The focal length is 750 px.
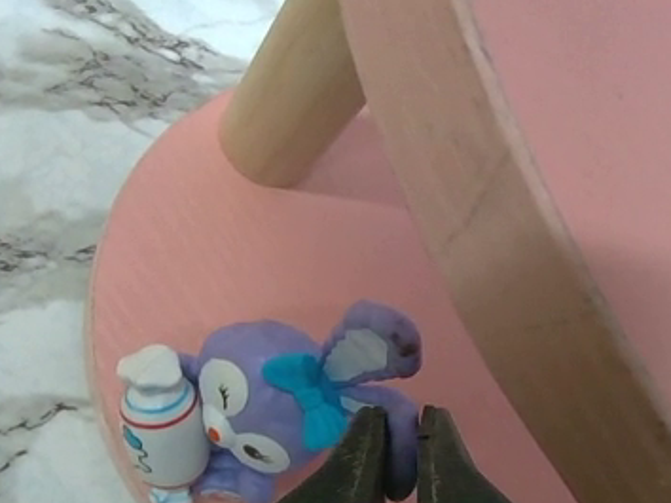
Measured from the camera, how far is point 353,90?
18.8cm

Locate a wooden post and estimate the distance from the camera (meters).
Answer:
(289, 88), 0.195 meters

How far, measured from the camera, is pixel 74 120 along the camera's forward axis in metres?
0.248

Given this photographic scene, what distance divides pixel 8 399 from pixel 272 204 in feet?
0.298

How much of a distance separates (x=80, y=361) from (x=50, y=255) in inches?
1.29

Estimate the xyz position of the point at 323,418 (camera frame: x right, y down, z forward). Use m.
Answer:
(-0.002, 0.034, 0.153)

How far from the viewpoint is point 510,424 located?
0.236 m

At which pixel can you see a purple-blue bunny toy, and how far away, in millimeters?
(262, 393), 160 millimeters

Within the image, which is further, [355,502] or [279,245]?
[279,245]

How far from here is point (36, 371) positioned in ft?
0.712

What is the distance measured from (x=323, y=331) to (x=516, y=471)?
78mm

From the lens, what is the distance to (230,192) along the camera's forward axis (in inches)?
8.96

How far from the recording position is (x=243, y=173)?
23.0 centimetres

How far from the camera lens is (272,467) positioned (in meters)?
0.167

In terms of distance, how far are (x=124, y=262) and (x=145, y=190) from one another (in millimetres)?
22

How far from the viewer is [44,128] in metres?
0.243

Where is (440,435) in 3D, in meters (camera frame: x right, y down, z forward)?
(0.018, 0.031, 0.124)

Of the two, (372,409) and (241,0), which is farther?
(241,0)
